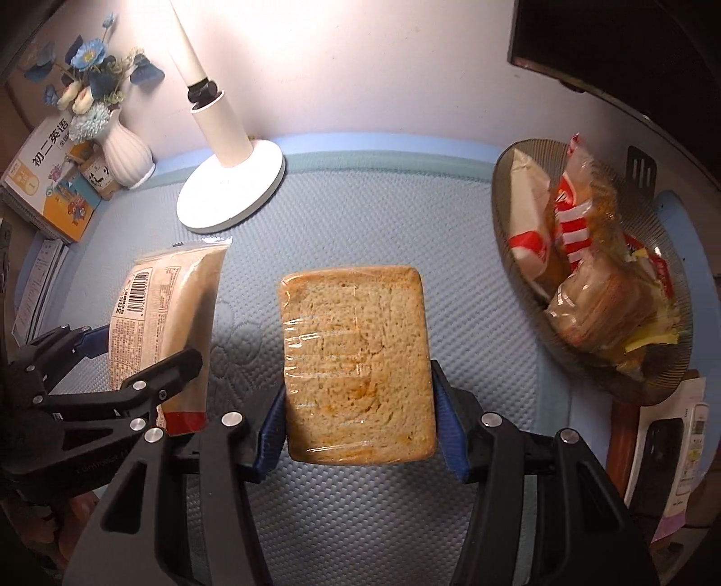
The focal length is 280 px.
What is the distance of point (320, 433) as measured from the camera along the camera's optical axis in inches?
3.47

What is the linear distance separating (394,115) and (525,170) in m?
0.190

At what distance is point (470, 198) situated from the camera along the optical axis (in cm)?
24.1

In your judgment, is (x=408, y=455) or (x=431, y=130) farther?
(x=431, y=130)

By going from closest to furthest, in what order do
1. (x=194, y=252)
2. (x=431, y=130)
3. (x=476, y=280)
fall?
(x=194, y=252)
(x=476, y=280)
(x=431, y=130)

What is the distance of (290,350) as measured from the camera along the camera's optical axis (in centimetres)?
9.6

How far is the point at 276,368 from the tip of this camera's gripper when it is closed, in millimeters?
99

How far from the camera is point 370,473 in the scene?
16.3 centimetres

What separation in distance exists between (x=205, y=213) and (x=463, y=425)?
0.309 metres

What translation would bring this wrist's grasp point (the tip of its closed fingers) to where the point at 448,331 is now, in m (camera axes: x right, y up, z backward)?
(0.063, 0.011, -0.068)

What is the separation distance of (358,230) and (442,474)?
0.684 feet

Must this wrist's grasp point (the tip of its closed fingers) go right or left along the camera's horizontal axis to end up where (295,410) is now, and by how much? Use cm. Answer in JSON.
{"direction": "left", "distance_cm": 2.4}

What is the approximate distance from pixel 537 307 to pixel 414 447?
0.097 meters

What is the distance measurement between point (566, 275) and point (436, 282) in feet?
0.332

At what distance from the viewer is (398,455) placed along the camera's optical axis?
0.085 meters

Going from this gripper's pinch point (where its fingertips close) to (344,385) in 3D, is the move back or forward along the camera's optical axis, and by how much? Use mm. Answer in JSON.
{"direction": "back", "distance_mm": 37}

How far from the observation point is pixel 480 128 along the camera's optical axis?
27.3cm

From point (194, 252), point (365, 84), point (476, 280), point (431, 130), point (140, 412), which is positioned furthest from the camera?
point (431, 130)

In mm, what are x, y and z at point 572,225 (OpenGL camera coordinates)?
(125, 42, -126)

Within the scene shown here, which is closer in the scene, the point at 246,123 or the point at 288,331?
the point at 288,331

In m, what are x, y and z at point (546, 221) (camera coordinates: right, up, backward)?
(0.127, 0.052, -0.154)

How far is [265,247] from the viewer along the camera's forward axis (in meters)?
0.249

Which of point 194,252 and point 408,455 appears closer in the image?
point 408,455

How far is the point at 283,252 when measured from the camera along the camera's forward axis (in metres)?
0.244

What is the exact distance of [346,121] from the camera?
12.09 inches

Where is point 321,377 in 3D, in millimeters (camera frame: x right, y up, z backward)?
(-14, -28, -93)

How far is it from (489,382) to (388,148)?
0.895ft
